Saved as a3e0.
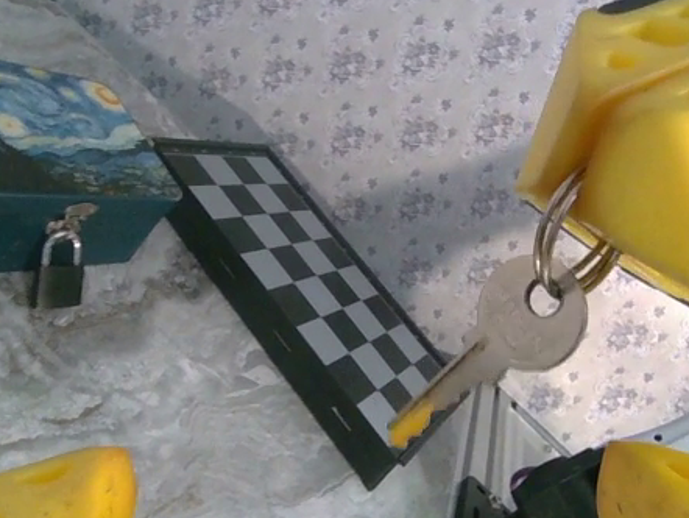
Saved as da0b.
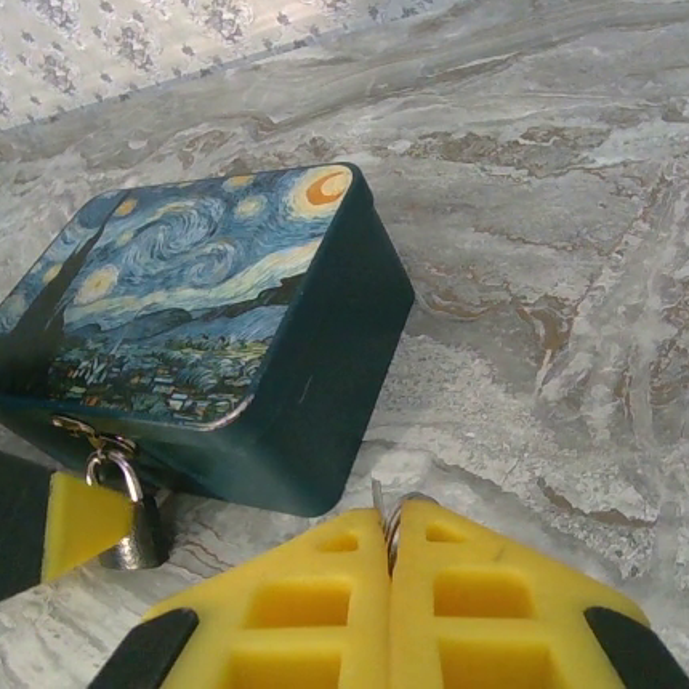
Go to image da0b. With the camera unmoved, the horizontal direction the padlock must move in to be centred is right.
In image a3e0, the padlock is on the left.
